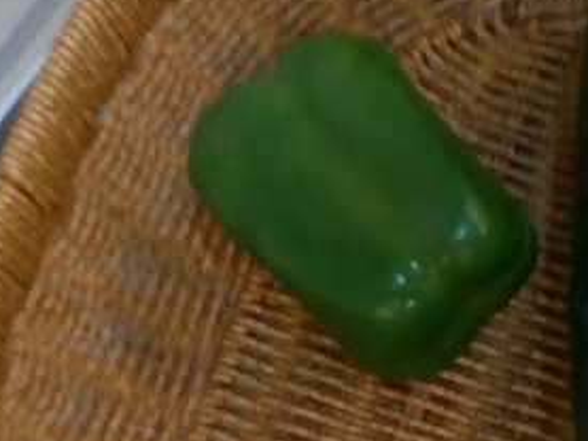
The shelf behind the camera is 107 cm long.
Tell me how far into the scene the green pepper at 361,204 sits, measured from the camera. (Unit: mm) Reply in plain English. Looks like 308 mm.
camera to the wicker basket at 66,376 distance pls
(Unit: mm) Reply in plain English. Around 349 mm.
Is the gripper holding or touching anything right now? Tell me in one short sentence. No gripper is visible in the photo, and nothing is seen being held.
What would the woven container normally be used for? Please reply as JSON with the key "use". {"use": "holding or carrying things such as food"}
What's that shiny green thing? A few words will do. A green bell pepper
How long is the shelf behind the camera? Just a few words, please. 107 cm
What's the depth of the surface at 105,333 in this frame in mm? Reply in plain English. The depth is 358 mm.
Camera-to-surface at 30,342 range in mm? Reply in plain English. It's 340 mm away.
